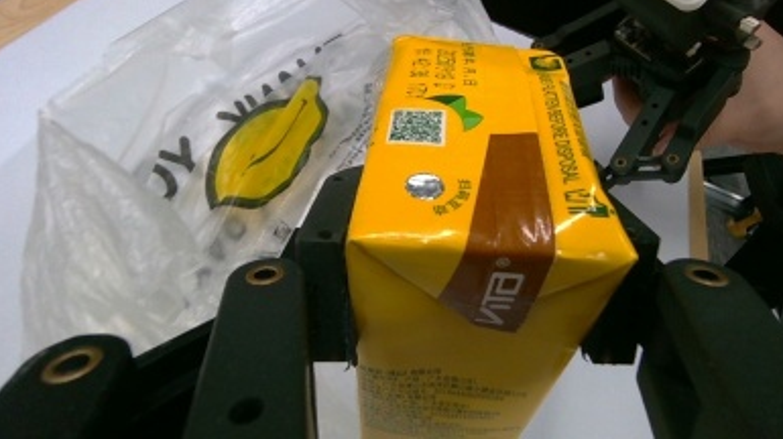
Input: What's your best estimate of how long the yellow banana-shaped logo is?
Output: 0.102m
Input: In terms of distance to the camera, which is greater: the yellow drink carton or the yellow banana-shaped logo?
Output: the yellow banana-shaped logo
